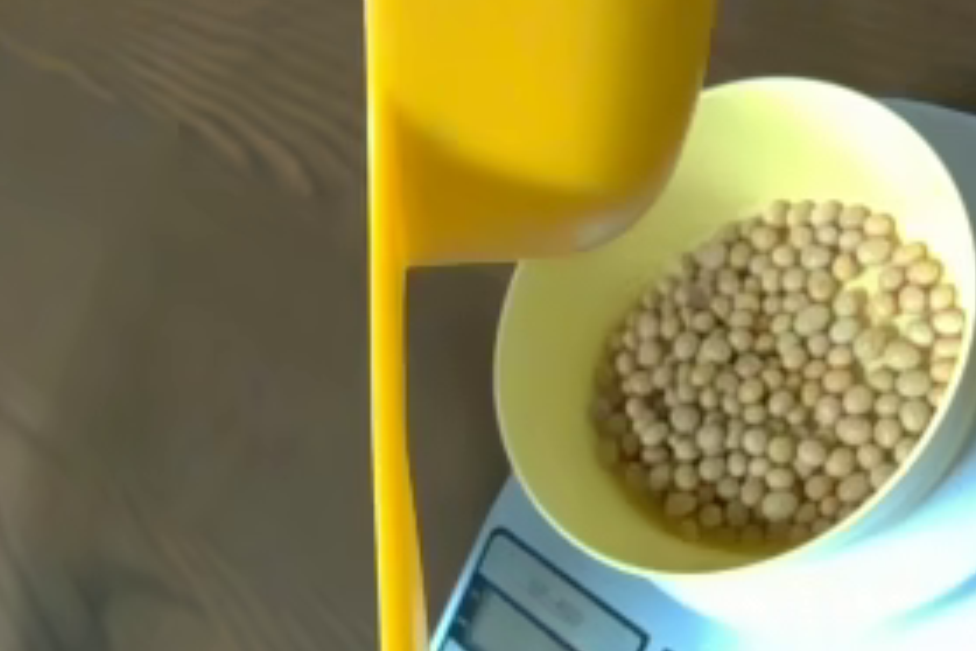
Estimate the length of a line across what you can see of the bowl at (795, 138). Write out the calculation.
Real span ≈ 11.6 cm
Opposite edges: (561, 531), (946, 169)
Span in the image = √((946 - 561)² + (531 - 169)²) = 528 px
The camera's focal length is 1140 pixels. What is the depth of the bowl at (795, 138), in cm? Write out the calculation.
Depth = focal length · real span / span in the image = 1140 · 11.6 / 528 = 25.0 cm
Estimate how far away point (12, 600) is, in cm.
61.0
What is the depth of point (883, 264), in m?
0.276
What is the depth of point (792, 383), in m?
0.281
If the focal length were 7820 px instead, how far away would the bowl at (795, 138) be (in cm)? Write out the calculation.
Depth = focal length · real span / span in the image = 7820 · 11.6 / 528 = 171.8 cm
